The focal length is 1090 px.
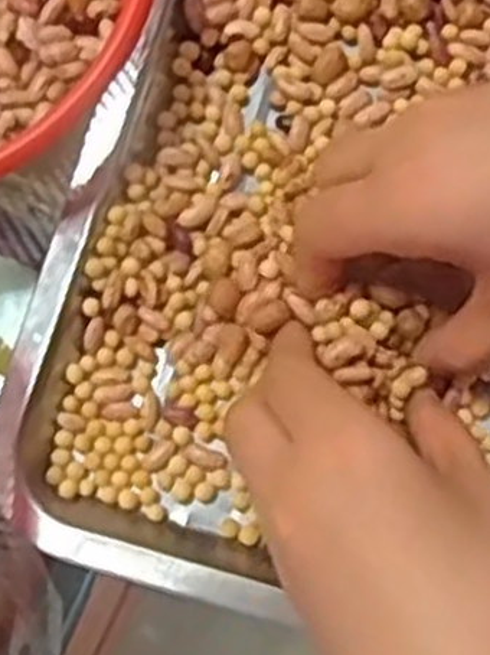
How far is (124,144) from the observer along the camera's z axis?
1.292 feet

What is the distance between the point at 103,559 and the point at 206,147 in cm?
14.8

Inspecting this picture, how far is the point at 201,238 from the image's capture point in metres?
0.384

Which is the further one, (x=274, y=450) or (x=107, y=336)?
(x=107, y=336)

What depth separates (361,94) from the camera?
1.302ft

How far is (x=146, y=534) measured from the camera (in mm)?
364

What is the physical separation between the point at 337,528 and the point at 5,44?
22.2 centimetres

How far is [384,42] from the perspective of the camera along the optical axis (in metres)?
0.398

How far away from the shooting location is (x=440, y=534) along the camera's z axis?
0.282 m

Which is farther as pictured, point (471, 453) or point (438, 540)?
point (471, 453)

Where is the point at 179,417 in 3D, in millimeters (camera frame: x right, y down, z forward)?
(-22, 31, 376)

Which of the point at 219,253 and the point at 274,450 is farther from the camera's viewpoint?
the point at 219,253

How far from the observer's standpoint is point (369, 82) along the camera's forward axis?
0.398m

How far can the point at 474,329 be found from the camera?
32.9cm

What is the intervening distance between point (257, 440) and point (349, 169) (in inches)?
3.45

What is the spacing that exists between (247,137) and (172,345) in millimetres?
80

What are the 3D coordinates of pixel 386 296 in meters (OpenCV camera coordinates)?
(0.047, -0.010, 0.358)

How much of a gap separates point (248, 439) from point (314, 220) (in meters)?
0.070

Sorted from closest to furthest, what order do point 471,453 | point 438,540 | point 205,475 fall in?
point 438,540
point 471,453
point 205,475

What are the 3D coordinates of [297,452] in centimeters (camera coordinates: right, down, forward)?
(1.4, 3.4, 29.7)

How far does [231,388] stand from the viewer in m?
0.378

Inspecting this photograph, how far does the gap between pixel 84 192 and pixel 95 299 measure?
1.53 inches

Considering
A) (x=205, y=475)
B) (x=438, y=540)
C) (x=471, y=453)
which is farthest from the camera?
(x=205, y=475)
